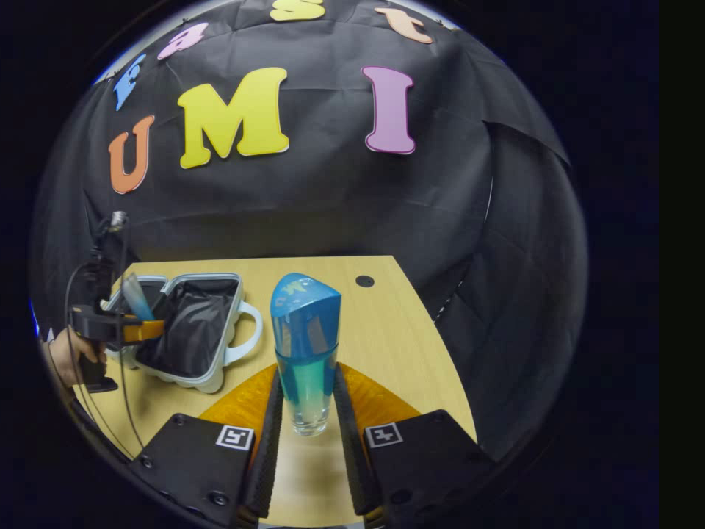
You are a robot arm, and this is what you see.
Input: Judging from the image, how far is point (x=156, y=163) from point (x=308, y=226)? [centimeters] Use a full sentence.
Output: A string stretched from point (x=156, y=163) to point (x=308, y=226) would measure 58.8cm.
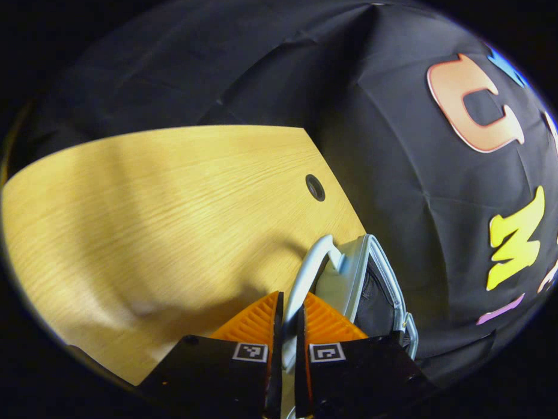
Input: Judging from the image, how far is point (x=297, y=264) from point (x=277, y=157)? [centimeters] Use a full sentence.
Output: A string stretched from point (x=297, y=264) to point (x=277, y=157) would measure 17.4cm.
